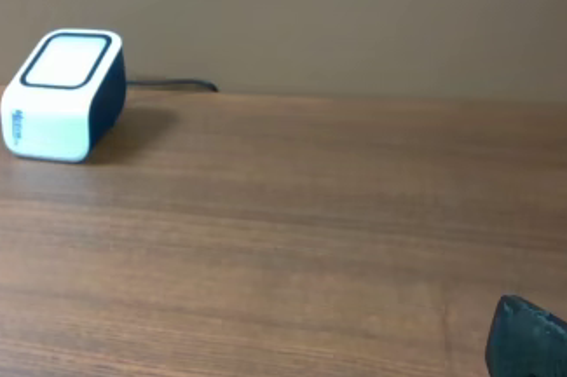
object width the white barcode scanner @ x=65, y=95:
109 millimeters
